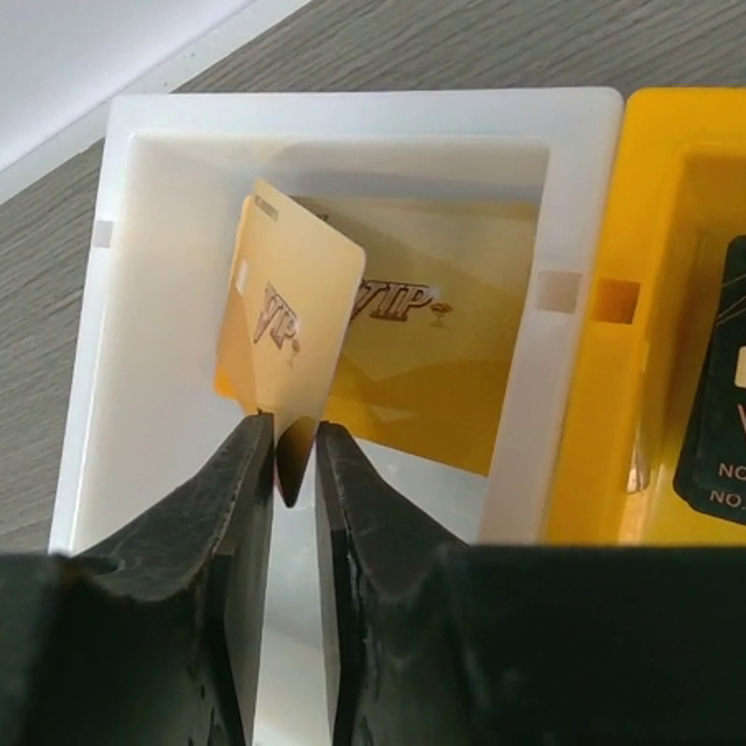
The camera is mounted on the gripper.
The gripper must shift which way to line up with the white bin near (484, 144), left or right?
right
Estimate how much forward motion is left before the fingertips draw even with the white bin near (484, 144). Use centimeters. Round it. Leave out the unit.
3
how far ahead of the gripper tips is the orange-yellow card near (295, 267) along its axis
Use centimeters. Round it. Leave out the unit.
3
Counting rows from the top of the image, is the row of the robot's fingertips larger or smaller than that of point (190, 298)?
Larger.
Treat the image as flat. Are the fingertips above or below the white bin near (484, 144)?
Below.
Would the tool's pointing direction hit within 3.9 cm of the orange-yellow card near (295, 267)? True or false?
True.
